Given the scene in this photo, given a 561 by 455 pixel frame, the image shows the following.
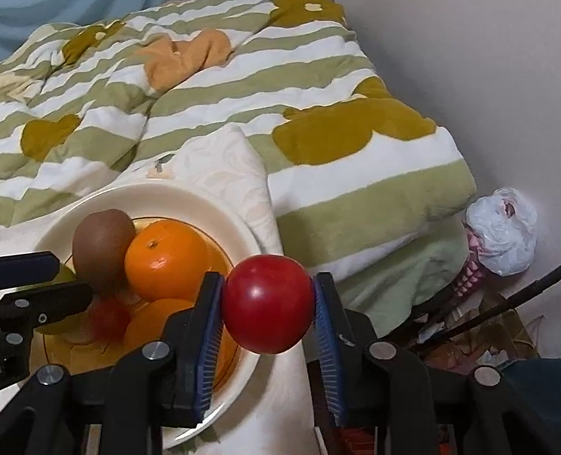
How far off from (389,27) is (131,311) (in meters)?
0.92

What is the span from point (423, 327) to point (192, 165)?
27.68 inches

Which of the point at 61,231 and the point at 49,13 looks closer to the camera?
the point at 61,231

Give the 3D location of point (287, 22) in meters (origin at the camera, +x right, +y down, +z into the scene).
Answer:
(0.023, -0.521, 0.792)

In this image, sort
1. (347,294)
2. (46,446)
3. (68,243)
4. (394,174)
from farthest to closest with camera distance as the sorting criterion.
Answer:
(347,294) > (394,174) > (68,243) > (46,446)

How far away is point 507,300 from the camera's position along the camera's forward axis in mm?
428

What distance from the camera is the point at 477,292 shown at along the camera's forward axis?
724mm

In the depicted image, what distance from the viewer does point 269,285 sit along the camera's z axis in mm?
107

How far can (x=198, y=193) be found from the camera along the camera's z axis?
0.819ft

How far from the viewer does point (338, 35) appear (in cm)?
71.6

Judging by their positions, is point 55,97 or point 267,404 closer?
point 267,404

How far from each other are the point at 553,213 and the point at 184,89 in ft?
2.49

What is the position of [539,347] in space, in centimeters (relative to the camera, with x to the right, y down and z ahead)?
(51.8, 25.3, 53.9)

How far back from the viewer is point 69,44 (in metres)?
0.84

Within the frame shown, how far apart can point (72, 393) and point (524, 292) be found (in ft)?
1.62

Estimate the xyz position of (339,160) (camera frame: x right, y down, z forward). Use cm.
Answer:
(7.5, -8.4, 43.7)

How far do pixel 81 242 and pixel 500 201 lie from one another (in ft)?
2.11

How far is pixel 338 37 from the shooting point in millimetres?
708

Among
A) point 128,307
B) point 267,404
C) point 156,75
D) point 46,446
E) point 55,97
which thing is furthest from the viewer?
point 55,97

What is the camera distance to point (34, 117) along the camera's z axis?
0.63 m

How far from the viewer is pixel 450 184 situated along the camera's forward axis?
16.23 inches

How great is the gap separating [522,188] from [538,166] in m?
0.06

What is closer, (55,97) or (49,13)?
(55,97)
